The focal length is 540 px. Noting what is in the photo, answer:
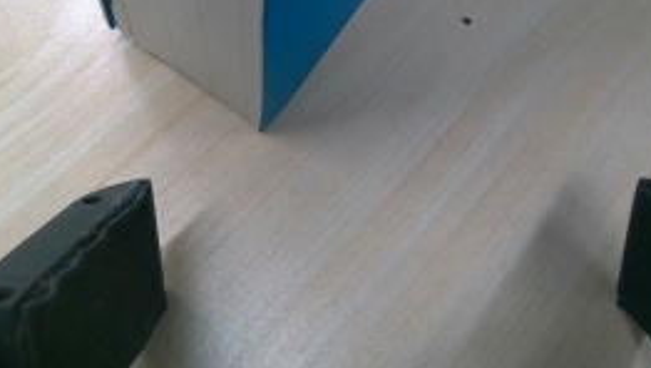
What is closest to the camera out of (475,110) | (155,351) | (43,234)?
(43,234)

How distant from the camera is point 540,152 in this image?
0.375ft

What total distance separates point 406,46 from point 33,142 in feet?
0.285

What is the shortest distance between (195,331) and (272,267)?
0.018 meters

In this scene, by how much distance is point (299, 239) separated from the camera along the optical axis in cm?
10.7

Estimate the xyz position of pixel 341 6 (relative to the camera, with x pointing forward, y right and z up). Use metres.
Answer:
(0.122, 0.004, 0.040)

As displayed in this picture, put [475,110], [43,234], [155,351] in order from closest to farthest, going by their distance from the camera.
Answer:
1. [43,234]
2. [155,351]
3. [475,110]

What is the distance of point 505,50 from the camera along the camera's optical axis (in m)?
0.127

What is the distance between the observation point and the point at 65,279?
0.064 metres

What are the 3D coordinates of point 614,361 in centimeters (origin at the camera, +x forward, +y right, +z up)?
(9.5, 5.2, -3.2)

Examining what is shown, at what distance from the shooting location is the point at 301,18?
10.5 centimetres

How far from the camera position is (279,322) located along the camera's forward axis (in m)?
0.100

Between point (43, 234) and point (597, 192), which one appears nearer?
point (43, 234)

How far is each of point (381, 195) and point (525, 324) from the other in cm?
3.7

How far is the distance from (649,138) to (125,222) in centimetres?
10.7

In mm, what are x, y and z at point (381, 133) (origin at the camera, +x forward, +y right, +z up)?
(117, 12, 11)

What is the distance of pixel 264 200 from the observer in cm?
11.1

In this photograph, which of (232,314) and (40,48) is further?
(40,48)

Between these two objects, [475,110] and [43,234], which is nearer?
[43,234]

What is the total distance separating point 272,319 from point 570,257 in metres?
0.059

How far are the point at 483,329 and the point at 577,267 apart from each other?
0.023 metres

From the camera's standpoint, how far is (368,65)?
12.6cm

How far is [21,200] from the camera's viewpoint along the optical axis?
11.2 centimetres
